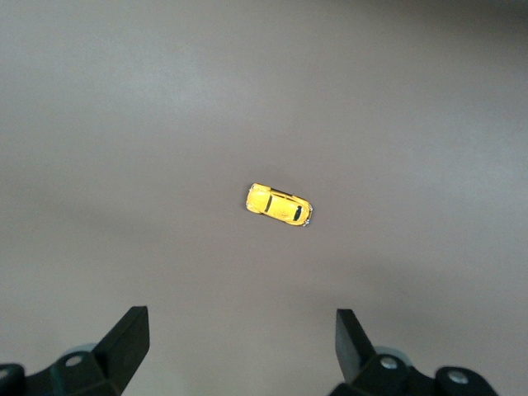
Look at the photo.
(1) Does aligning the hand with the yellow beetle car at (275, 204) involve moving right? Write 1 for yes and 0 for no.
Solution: 1
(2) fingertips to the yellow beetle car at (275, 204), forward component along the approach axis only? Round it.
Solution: 35 cm forward.
